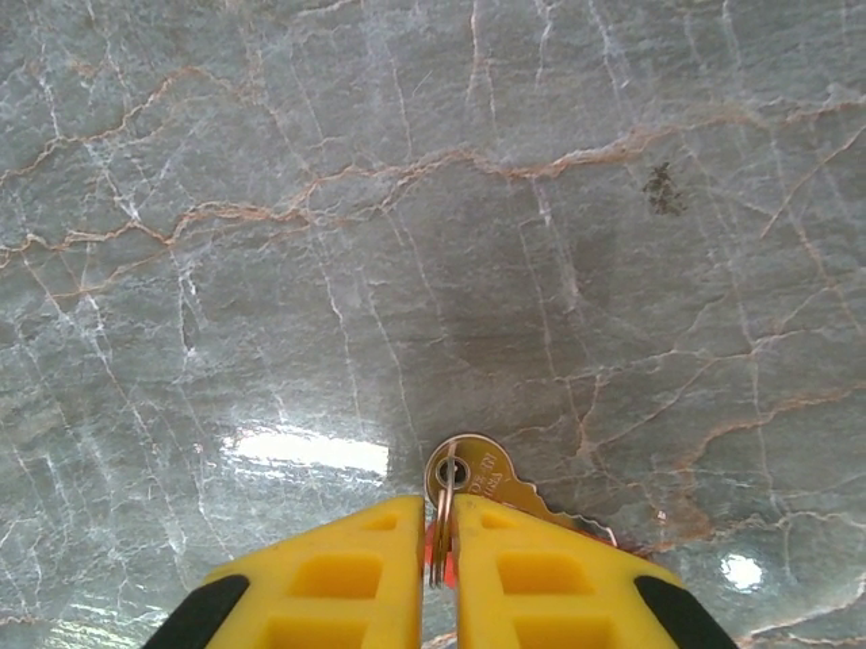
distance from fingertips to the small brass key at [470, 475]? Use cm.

1.4

